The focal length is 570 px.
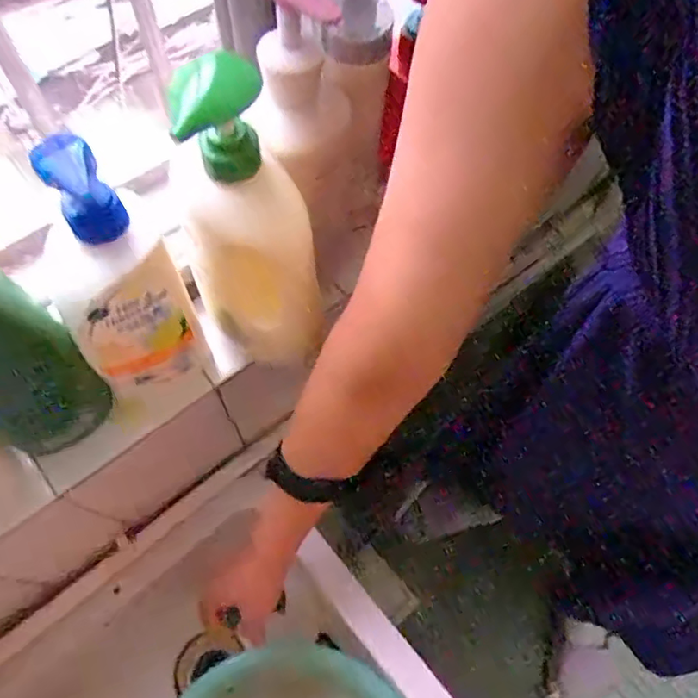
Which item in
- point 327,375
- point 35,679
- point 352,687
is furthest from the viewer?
point 352,687

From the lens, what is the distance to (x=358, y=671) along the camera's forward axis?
725mm

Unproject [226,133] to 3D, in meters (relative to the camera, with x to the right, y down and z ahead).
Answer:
(-0.068, -0.119, 0.314)

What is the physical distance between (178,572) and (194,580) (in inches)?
0.89

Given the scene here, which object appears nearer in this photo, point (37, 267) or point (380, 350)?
point (380, 350)

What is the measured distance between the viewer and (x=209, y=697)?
66.1 centimetres

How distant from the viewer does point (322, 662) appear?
0.717 meters

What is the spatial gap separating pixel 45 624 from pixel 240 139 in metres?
0.537

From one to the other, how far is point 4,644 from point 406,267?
21.91 inches

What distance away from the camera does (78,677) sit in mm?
604

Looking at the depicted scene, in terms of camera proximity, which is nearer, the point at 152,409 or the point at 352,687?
the point at 152,409

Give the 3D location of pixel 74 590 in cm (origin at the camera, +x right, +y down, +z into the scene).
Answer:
(-28.8, 25.4, 59.6)

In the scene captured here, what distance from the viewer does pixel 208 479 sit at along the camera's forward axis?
0.657 meters

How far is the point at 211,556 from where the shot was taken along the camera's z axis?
2.211 ft

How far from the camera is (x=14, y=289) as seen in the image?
1.173 ft

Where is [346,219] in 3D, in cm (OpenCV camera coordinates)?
(-0.2, -11.8, 51.5)

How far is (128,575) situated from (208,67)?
54.3 cm

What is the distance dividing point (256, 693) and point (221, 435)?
12.71 inches

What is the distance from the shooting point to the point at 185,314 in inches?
17.27

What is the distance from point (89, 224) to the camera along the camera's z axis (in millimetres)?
339

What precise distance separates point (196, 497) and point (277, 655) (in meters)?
0.231

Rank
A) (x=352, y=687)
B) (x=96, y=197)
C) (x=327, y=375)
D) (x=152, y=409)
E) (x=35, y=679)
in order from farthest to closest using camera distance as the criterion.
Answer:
1. (x=352, y=687)
2. (x=35, y=679)
3. (x=152, y=409)
4. (x=327, y=375)
5. (x=96, y=197)

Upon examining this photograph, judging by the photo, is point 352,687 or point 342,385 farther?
point 352,687
